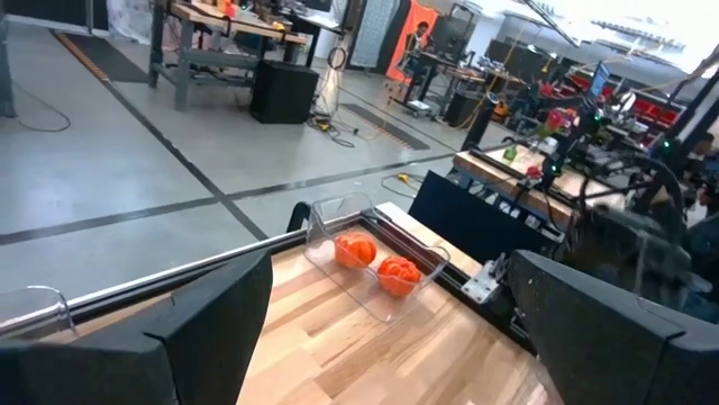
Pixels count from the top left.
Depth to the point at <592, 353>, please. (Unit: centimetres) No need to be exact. Approximately 7 centimetres.
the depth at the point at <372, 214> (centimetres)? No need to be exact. Looks like 92 centimetres.
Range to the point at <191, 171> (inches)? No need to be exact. It's about 99 inches away.
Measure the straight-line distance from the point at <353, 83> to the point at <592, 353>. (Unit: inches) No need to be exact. Roughly 261 inches in a straight line.
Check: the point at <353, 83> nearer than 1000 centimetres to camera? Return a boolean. True
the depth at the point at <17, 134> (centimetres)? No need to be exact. That's 223 centimetres.
